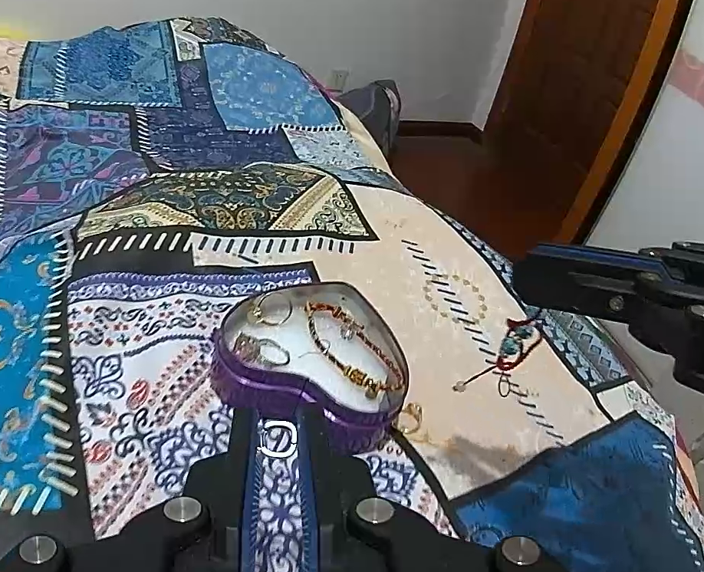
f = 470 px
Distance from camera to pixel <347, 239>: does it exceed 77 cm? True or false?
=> false
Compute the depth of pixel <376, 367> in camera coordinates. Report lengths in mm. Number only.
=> 248
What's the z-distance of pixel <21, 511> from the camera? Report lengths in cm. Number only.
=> 15.1
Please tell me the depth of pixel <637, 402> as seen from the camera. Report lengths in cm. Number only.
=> 32.8
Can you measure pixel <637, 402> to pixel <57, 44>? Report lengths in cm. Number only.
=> 89.8
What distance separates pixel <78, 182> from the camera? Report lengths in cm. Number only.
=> 40.1
